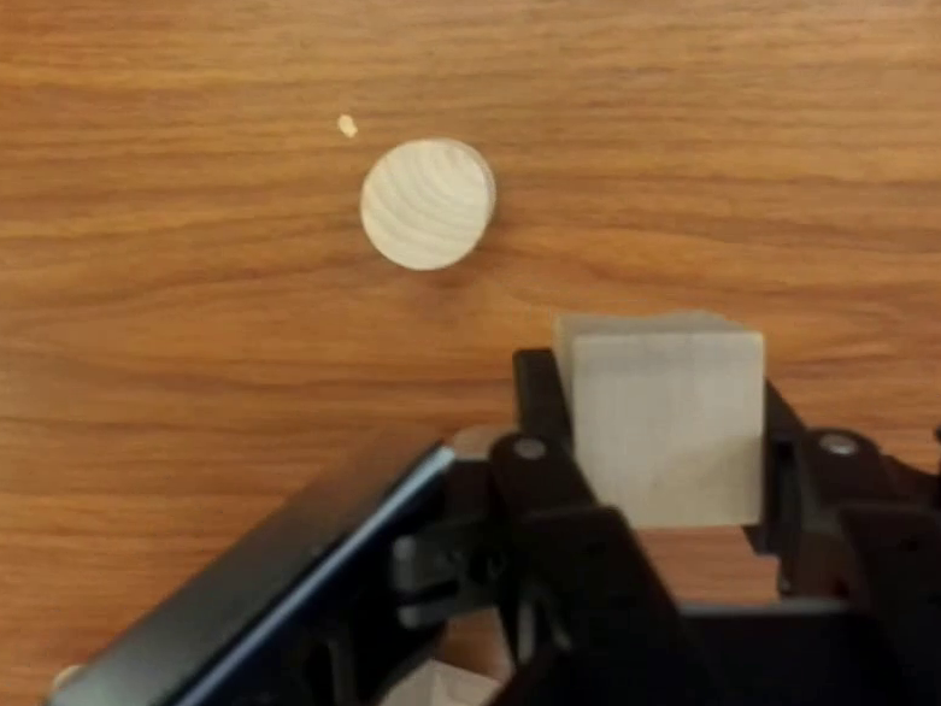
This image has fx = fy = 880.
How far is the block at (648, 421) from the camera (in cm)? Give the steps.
True size ≈ 3.1 cm
Opposite edges: (571, 423), (763, 419)
Size in the image = √((763 − 571)² + (423 − 419)²) = 192 px
Depth = focal length × true size / size in the image = 880 × 3.1 / 192 = 14.2 cm
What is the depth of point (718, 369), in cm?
14.4
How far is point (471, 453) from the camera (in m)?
0.137
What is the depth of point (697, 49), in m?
0.223
